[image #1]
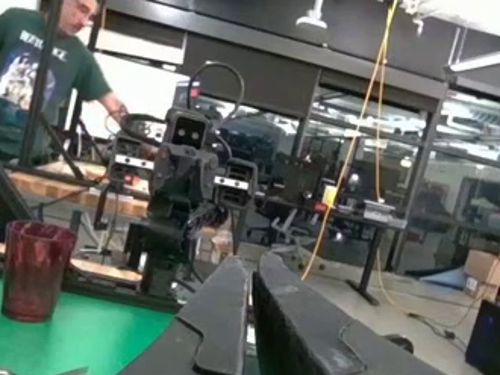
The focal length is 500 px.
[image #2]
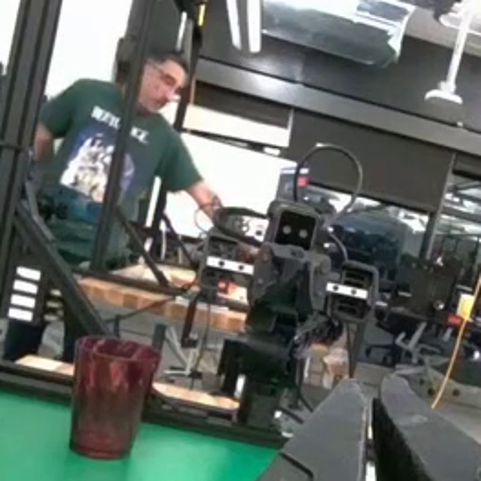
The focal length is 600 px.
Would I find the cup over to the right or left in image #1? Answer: left
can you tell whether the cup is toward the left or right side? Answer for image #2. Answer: left
